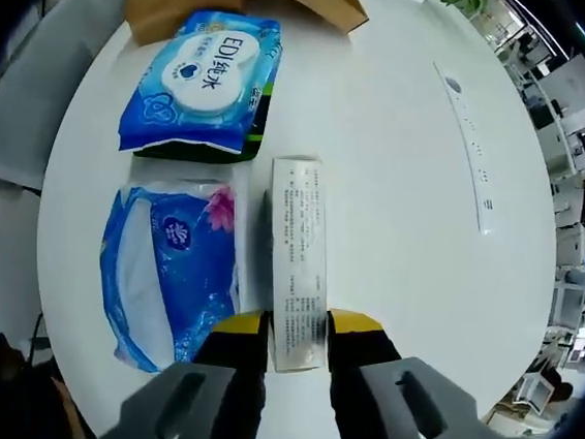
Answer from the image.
Prompt: Check whether the width of the long carton at (299, 261) is under 6 centimetres. Yes or no?
Response: yes

Prompt: Which one is closer to the lens, the long carton at (299, 261) or the table at (399, 179), in this image?
Response: Closer: the long carton

Prompt: Tell me the distance between the table at (399, 179) and the long carton at (299, 261). Measure in cm. Round it.
Response: The distance is about 14 centimetres.

